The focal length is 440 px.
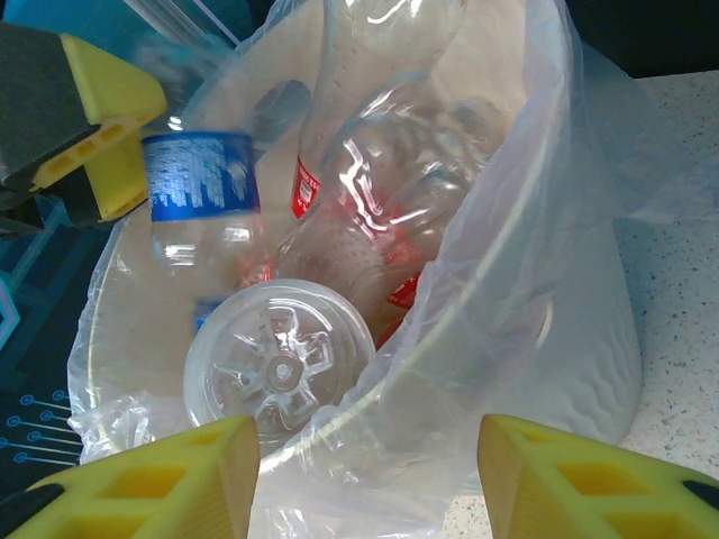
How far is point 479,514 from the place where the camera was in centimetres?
35.5

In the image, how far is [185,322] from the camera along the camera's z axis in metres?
0.269

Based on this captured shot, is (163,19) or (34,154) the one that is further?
(163,19)

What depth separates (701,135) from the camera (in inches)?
15.20

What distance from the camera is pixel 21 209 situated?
19.9 cm

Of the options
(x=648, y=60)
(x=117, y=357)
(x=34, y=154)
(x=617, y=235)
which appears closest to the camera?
(x=34, y=154)

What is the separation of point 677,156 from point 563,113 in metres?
0.364

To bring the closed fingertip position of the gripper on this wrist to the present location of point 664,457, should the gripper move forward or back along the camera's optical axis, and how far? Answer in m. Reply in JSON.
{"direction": "forward", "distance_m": 0.210}

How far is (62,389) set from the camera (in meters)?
0.740

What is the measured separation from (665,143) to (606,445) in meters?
0.420

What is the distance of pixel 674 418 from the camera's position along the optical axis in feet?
1.013

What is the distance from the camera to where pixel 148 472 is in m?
0.070

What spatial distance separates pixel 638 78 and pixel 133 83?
0.489 metres

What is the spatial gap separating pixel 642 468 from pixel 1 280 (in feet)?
2.725

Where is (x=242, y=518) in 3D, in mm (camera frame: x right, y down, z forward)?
(-22, 46, 82)

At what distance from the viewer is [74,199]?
24.7cm

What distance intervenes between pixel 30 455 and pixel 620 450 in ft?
3.038

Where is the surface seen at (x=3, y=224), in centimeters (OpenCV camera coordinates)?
(-15.9, -2.2, 19.3)

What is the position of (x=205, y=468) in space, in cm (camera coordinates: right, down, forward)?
(-2.4, 3.0, 6.7)

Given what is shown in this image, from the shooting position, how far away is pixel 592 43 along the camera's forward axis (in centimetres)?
44.5

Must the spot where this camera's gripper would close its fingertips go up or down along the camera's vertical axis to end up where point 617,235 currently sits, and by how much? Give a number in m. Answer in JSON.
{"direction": "up", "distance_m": 0.069}

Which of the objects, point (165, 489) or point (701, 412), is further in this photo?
point (701, 412)

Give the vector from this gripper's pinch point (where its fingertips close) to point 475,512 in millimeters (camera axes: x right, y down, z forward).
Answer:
(92, 161, 264)

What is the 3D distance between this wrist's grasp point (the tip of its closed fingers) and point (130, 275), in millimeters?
220

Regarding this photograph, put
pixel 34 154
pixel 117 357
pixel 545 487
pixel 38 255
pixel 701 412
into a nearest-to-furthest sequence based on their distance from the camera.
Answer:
pixel 545 487 → pixel 34 154 → pixel 117 357 → pixel 701 412 → pixel 38 255

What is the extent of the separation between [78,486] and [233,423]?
0.027m

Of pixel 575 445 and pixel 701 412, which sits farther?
pixel 701 412
